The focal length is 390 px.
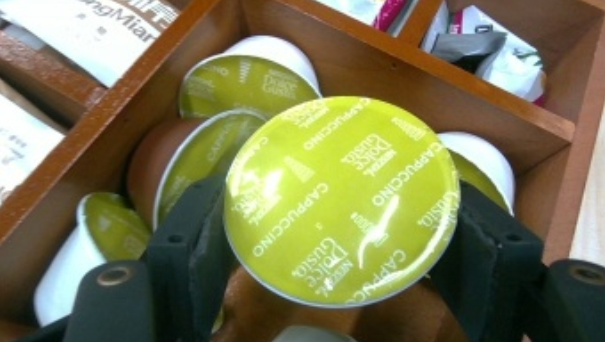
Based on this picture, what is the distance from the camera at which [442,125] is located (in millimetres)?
138

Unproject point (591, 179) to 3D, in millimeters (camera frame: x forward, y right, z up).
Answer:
(174, 128, -4)

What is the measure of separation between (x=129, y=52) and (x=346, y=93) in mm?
78

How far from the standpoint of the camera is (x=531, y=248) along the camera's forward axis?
0.215 ft

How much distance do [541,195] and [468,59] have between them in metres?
0.050

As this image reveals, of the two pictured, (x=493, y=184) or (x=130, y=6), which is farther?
(x=130, y=6)

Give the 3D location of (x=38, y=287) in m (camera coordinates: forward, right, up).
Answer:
(0.099, -0.070, -0.031)

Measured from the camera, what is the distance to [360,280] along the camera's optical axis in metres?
0.067

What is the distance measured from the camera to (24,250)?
0.311 ft

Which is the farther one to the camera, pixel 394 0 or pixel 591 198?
pixel 591 198

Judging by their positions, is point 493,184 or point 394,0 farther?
point 394,0

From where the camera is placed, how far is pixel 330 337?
0.334ft

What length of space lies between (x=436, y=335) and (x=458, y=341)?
16 mm

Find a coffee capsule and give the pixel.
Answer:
(342, 200)

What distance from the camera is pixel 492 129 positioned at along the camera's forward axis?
0.129m

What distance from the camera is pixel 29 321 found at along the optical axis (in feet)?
0.340

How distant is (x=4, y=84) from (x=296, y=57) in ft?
0.310

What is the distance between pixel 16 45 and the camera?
0.365ft
